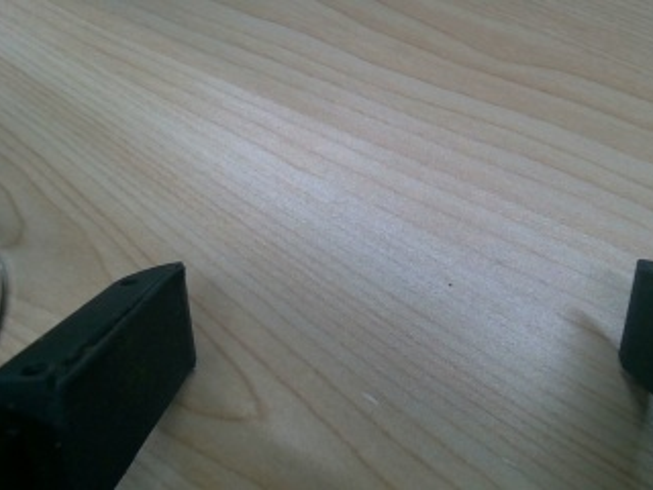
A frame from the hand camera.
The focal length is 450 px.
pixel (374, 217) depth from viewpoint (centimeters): 11.1
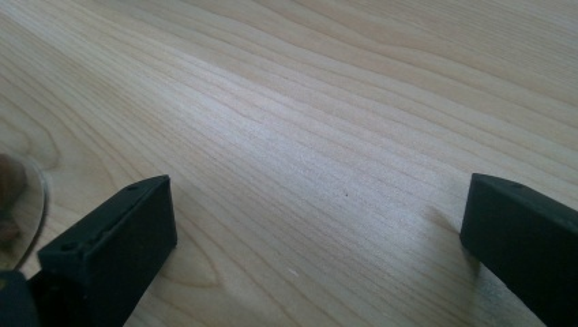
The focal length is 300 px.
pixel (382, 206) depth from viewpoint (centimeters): 10.1
